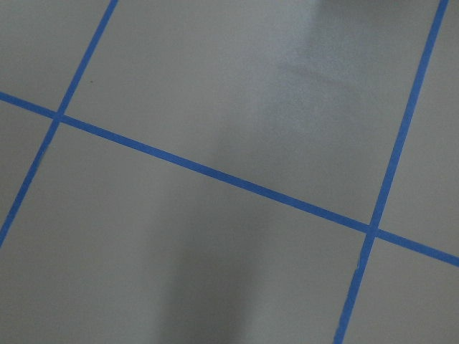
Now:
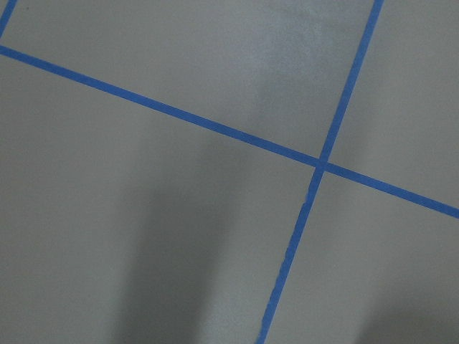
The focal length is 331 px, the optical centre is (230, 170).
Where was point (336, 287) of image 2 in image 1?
out of view
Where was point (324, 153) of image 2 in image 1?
[374, 220]
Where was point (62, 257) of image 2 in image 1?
[118, 321]
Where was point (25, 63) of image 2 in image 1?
[88, 132]
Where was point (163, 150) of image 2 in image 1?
[217, 215]
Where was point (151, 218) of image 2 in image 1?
[205, 282]
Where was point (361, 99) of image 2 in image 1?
[408, 166]
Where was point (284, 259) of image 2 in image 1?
[337, 326]
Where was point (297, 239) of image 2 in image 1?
[350, 306]
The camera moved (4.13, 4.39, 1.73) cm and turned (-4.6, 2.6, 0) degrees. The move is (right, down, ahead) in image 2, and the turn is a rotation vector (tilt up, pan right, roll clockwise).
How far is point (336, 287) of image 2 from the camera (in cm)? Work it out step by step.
Match in image 1: out of view, so can't triangulate
Estimated depth ~ 35.4 cm
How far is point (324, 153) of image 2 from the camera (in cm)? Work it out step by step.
Match in image 1: (374, 220)
Lens distortion: small
Without the rotation = (374, 220) rotated by (4.6, -2.6, 0) degrees = (355, 192)
Disparity in y = 192 - 153 = 39 px
Pixels from centre = 192 - 170 = 22 px
Depth = (focal length * move down - pixels from centre * move ahead) / disparity = (331 * 4.39 - 22 * 1.73) / 39 = (1453.09 - 38.06) / 39 = 1415.03 / 39 = 36.3 cm
